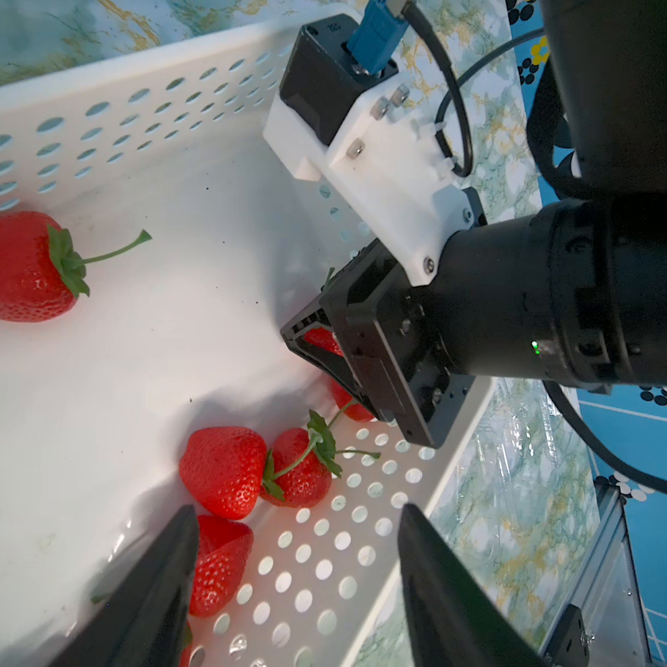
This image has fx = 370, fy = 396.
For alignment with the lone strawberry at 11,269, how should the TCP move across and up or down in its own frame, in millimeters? left: 101 mm, up: 41 mm
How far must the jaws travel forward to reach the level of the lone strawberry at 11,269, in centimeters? 6.6 cm
